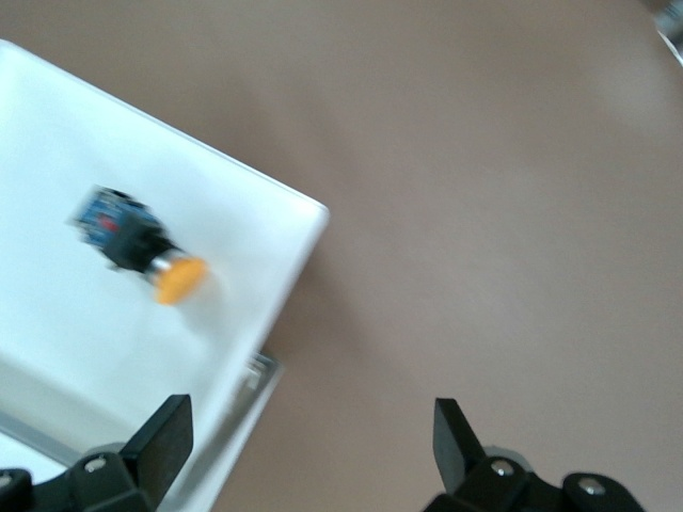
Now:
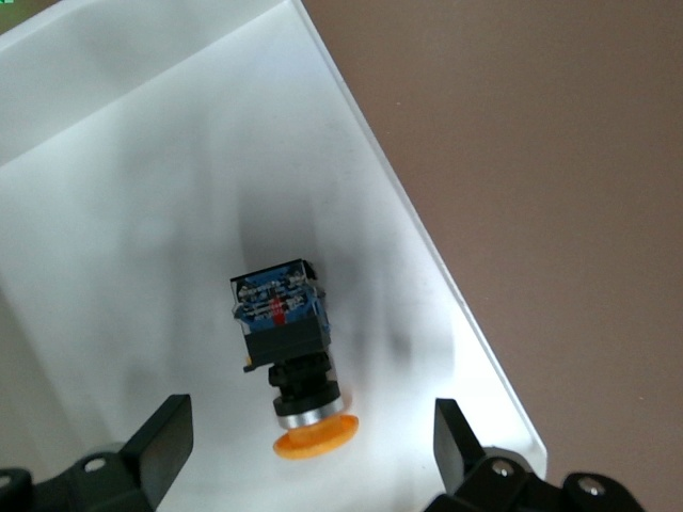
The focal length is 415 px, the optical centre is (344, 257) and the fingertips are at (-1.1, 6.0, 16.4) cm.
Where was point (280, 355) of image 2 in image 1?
[125, 248]
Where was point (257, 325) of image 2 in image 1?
[103, 240]
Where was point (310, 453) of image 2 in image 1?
[186, 295]
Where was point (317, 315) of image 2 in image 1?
[134, 212]
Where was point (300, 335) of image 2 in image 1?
[127, 228]
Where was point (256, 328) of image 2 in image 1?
[104, 241]
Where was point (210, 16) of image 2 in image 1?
out of view
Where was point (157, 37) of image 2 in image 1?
out of view
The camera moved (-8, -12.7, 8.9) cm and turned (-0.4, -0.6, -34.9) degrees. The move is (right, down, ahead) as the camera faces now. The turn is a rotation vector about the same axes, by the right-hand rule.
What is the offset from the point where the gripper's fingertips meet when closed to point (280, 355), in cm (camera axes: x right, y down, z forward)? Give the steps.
In image 1: (125, 248)
Lens distortion: small
Corrected for the turn = (125, 248) rotated by (0.4, 0.6, 34.9) degrees = (175, 123)
Disparity in y = 123 - 355 = -232 px
Pixels from centre = 123 - 257 = -134 px
Depth = (focal length * move down - pixels from centre * move ahead) / disparity = (415 * (-12.7) - (-134) * 8.9) / (-232) = (-5270.5 - (-1192.6)) / (-232) = -4077.9 / (-232) = 17.6 cm
Right of the camera = (x - centre x) * depth / focal length = (280 - 344) * 17.6 / 415 = -2.7 cm
Down from the camera = (y - centre y) * depth / focal length = (355 - 257) * 17.6 / 415 = 4.2 cm
From the fingertips = (right, down, depth) - fingertips = (-2.7, 4.2, 17.6) - (-1.1, 6.0, 16.4) = (-1.6, -1.8, 1.2) cm
Between the fingers? maybe
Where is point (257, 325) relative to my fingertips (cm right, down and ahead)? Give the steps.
In image 1: (103, 240)
Lens distortion: small
Corrected for the turn = (103, 240) rotated by (0.4, 0.6, 34.9) degrees = (162, 104)
Disparity in y = 104 - 325 = -221 px
Pixels from centre = 104 - 257 = -153 px
Depth = (focal length * move down - pixels from centre * move ahead) / disparity = (415 * (-12.7) - (-153) * 8.9) / (-221) = (-5270.5 - (-1361.7)) / (-221) = -3908.8 / (-221) = 17.7 cm
Right of the camera = (x - centre x) * depth / focal length = (257 - 344) * 17.7 / 415 = -3.7 cm
Down from the camera = (y - centre y) * depth / focal length = (325 - 257) * 17.7 / 415 = 2.9 cm
From the fingertips = (right, down, depth) - fingertips = (-3.7, 2.9, 17.7) - (-1.1, 6.0, 16.4) = (-2.6, -3.1, 1.3) cm
Between the fingers? no
